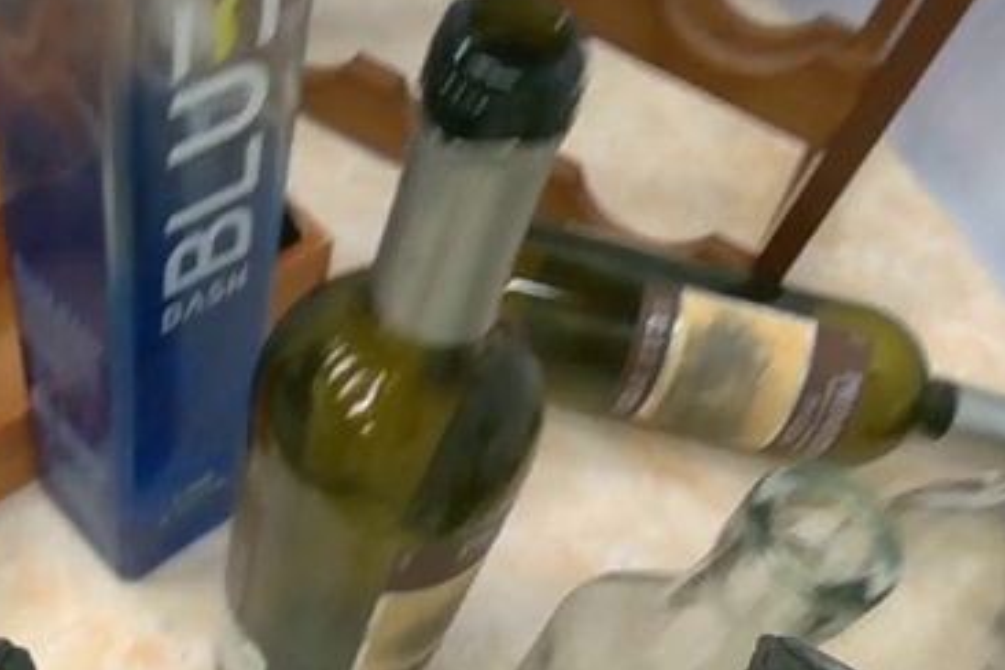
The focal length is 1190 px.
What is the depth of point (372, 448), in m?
0.277
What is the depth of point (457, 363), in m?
0.266
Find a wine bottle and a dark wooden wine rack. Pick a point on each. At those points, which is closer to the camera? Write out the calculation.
Wine bottle: pixel (394, 377), depth ≈ 26.8 cm
Dark wooden wine rack: pixel (814, 75), depth ≈ 46.6 cm
Comparison: 26.8 < 46.6
Closer: wine bottle
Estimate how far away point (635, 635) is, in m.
0.247
